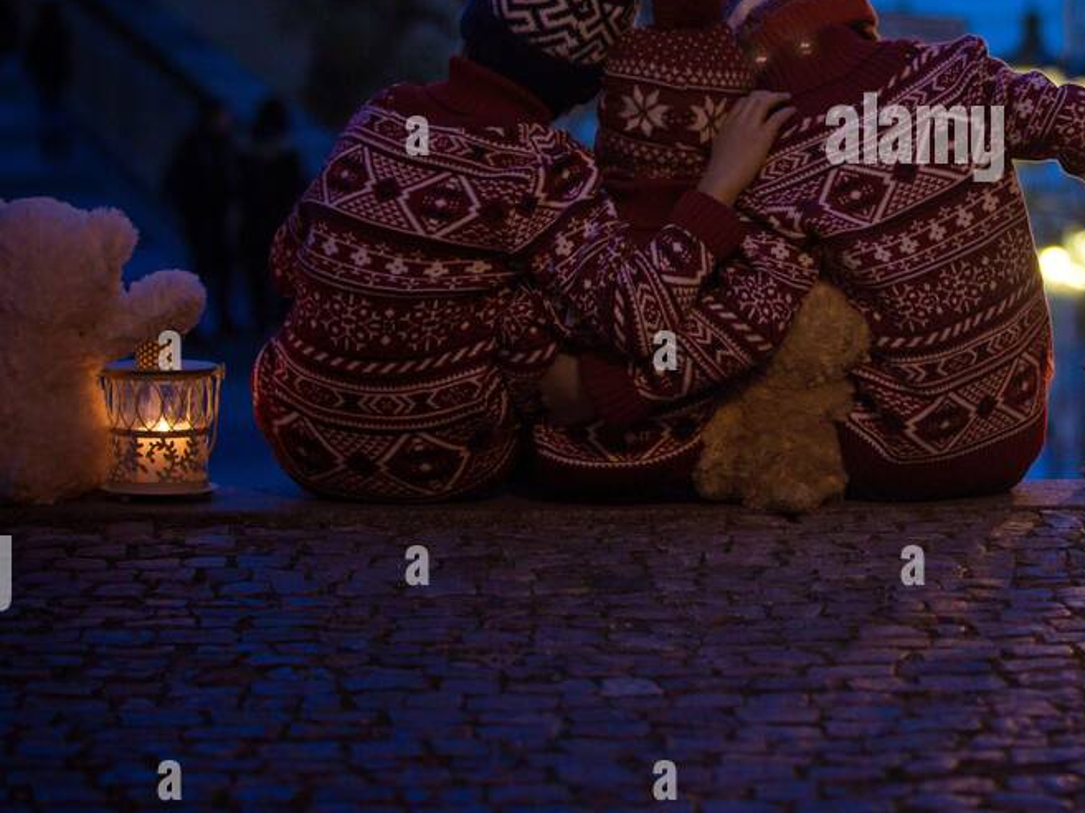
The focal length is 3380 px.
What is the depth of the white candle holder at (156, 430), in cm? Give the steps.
Endpoints: (162, 370), (162, 498)
Physical span ≈ 27.2 cm
Apparent span = 498 - 370 = 128 px
Distance from the camera = focal length · physical span / apparent span = 3380 · 27.2 / 128 = 718.2 cm
